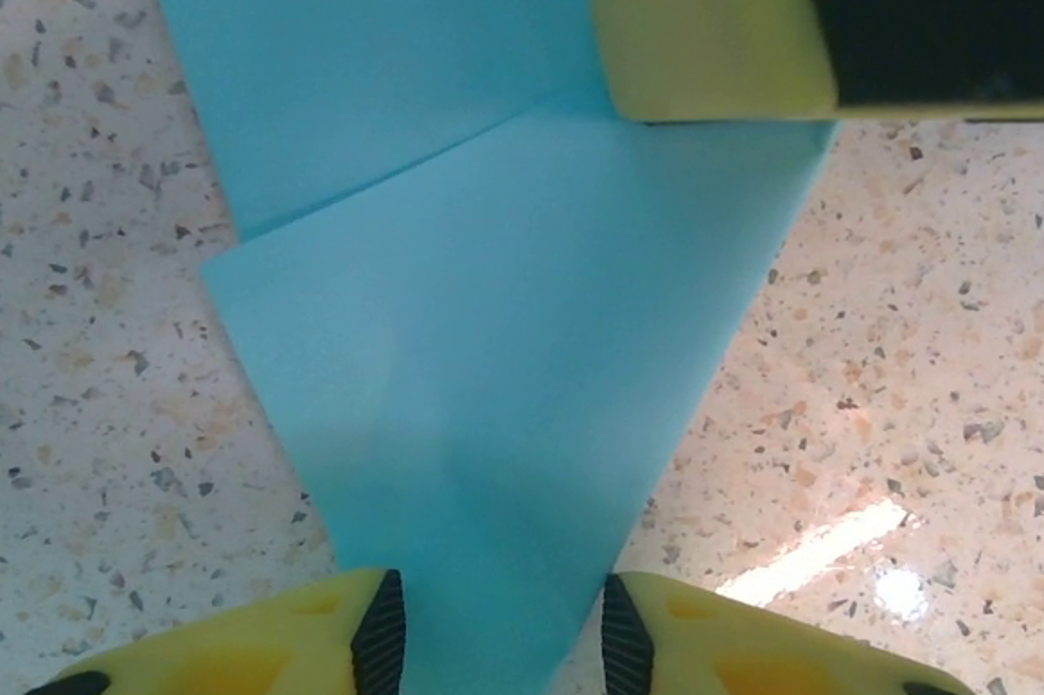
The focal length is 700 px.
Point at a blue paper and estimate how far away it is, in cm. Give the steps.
Location: (480, 347)
Edges: (234, 250), (658, 471)
Span in the image = √((658 - 234)² + (471 - 250)²) = 478 px
True span ≈ 7.1 cm
Distance = focal length × true span / span in the image = 700 × 7.1 / 478 = 10.4 cm
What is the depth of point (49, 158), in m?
0.104
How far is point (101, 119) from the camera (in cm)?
10.4
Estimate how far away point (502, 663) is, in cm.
10.2
